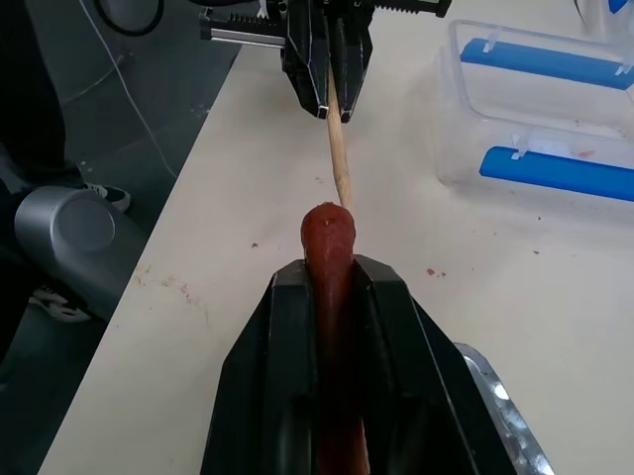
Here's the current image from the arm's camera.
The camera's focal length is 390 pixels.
**Question:** Camera distance of the sausage located at (327, 232), in centimeters?
**Answer:** Maybe 8.7 cm.

**Question:** Camera distance of the spot at pixel (143, 331), in centimeters?
**Answer:** Maybe 19.6 cm.

**Question:** Camera distance of the spot at pixel (223, 310), in centimeters?
**Answer:** Maybe 20.7 cm.

**Question:** Camera distance of the spot at pixel (560, 172), in centimeters?
**Answer:** Maybe 23.8 cm.

**Question:** Camera distance of the spot at pixel (572, 57), in centimeters?
**Answer:** Maybe 31.5 cm.

**Question:** Camera distance of the spot at pixel (332, 108), in centimeters?
**Answer:** Maybe 13.4 cm.

